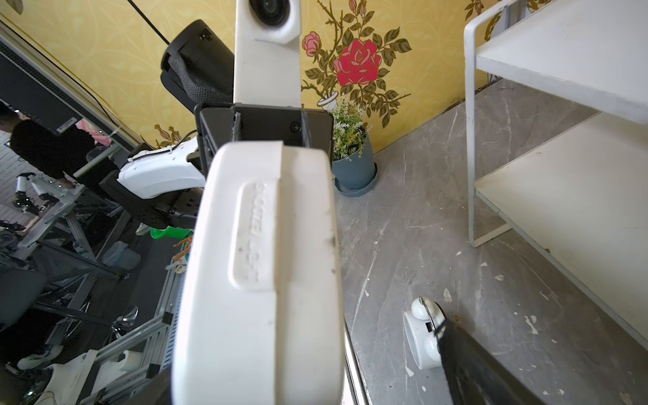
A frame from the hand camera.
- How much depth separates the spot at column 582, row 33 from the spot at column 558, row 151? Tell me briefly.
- Close to 139 mm.
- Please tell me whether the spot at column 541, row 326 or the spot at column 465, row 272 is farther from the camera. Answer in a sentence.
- The spot at column 465, row 272 sits farther back.
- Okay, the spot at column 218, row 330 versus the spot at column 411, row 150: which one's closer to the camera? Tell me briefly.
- Should be the spot at column 218, row 330.
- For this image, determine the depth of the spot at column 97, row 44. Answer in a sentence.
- I'd say 454 mm.
